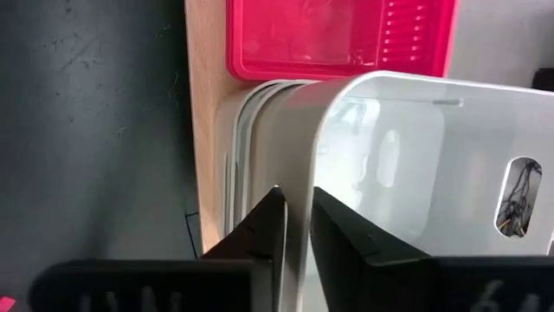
Tell me the distance from the camera to point (20, 191). Answer in cm.
Answer:
29.9
Along the viewing direction, how far away is point (33, 88)? Answer in cm.
Answer:
28.4
Given 80 centimetres, is point (506, 16) nearer the camera than that?
Answer:
No
What distance separates point (69, 99) from point (33, 88)? Answer in cm.
Answer:
3.1
Are the camera and point (69, 99) less than 40 centimetres apart?
Answer:
Yes
From where this photo was taken, how far away is point (212, 199)? Answer in cm.
Answer:
23.3
What's the camera's distance to point (15, 65)? Answer in cm.
Answer:
27.5
What's the z-distance of point (149, 19) from the camera? Answer in cm.
Answer:
31.1
